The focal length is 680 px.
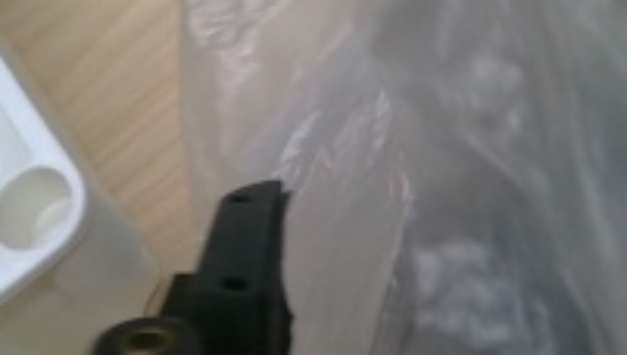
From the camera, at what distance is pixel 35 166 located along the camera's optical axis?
0.386 ft

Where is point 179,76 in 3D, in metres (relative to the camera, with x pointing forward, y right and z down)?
(0.221, -0.043, -0.032)

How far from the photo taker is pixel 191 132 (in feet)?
0.687

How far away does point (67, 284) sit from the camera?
4.77 inches

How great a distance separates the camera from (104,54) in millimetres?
232

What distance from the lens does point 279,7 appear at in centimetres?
22.0

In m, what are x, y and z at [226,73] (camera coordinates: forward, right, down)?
(0.213, -0.027, -0.032)

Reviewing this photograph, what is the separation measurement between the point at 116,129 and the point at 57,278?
0.107m

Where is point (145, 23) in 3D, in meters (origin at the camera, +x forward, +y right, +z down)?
(0.235, -0.057, -0.052)

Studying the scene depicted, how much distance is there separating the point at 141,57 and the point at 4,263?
130 mm

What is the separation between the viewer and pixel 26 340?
0.413 ft

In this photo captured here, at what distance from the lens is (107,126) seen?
219 mm

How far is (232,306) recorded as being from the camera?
7.8 centimetres

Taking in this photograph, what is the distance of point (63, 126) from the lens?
22.2 cm

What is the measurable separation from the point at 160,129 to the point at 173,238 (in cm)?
3.8
